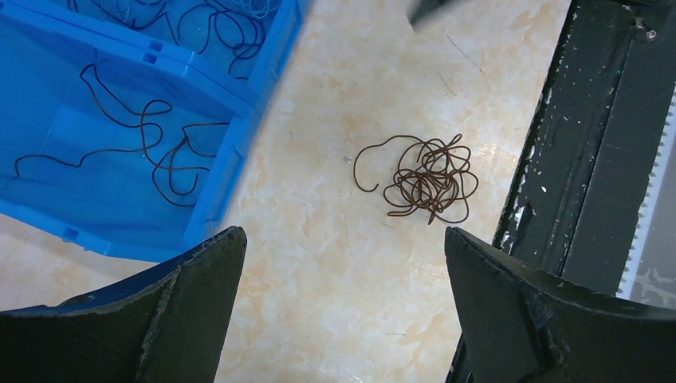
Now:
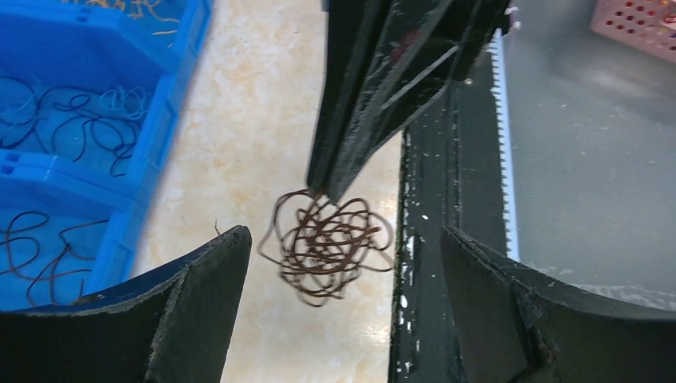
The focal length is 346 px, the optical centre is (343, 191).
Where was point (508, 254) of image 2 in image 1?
[629, 253]
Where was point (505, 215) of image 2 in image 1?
[641, 209]
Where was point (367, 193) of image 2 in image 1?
[483, 148]
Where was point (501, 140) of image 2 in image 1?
[667, 118]
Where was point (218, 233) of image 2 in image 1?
[323, 158]
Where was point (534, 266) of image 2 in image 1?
[657, 274]
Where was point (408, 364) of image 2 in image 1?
hidden
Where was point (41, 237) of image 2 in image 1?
[164, 124]
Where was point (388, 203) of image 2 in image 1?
[506, 165]
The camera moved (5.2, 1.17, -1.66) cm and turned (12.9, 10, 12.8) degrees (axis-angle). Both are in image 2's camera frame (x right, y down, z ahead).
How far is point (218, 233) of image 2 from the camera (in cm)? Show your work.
In image 1: (323, 158)
Lens distortion: small
Without the rotation = (323, 158) rotated by (-12.9, -10, -12.8) degrees = (263, 248)
Disparity in x = 263 - 218 = 45 px
Pixels from centre = 263 - 343 = -80 px
Depth = (focal length * move right - pixels from centre * move ahead) / disparity = (346 * 5.2 - (-80) * (-1.66)) / 45 = (1799.2 - 132.8) / 45 = 1666.4 / 45 = 37.0 cm
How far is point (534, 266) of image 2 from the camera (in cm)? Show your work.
In image 1: (657, 274)
Lens distortion: small
Without the rotation = (657, 274) rotated by (-12.9, -10, -12.8) degrees = (592, 282)
Disparity in x = 592 - 534 = 58 px
Pixels from centre = 592 - 343 = 249 px
Depth = (focal length * move right - pixels from centre * move ahead) / disparity = (346 * 5.2 - 249 * (-1.66)) / 58 = (1799.2 - (-413.34)) / 58 = 2212.54 / 58 = 38.1 cm
